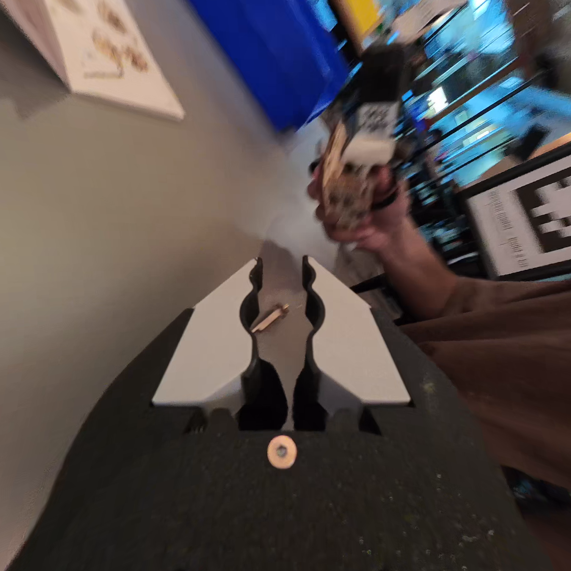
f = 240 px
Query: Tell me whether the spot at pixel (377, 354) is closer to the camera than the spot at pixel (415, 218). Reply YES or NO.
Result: YES.
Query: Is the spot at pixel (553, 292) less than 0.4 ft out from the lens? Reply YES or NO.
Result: NO.
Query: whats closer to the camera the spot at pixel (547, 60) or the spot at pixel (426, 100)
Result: The spot at pixel (547, 60).
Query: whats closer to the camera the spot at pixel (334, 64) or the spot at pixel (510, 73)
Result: The spot at pixel (334, 64).
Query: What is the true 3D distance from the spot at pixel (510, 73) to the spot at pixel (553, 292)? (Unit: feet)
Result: 23 ft.
